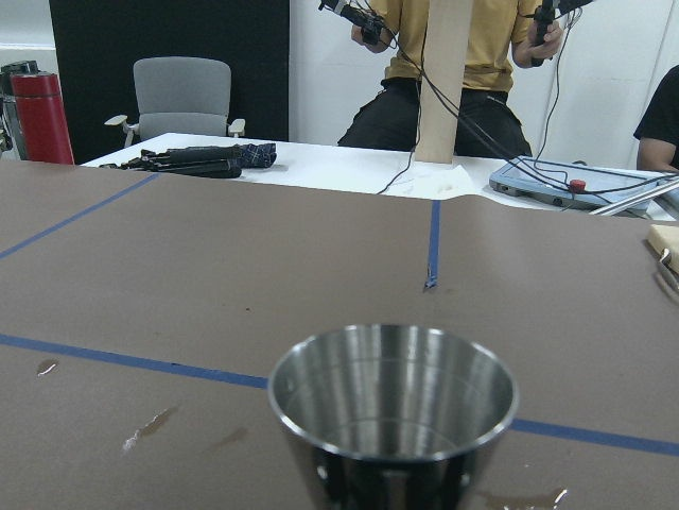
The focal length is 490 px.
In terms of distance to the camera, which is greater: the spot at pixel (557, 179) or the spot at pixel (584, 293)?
spot at pixel (557, 179)
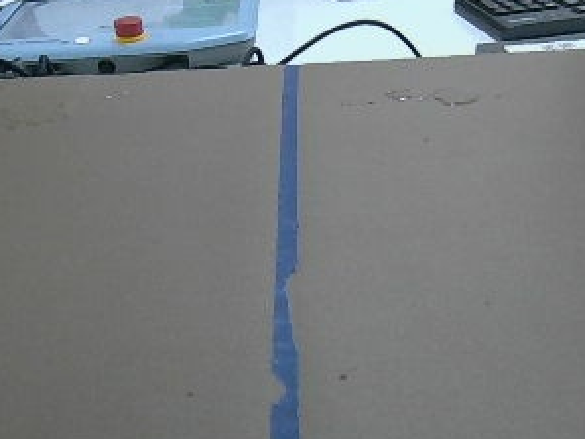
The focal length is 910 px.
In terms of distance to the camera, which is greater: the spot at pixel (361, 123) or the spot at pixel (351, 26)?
spot at pixel (351, 26)
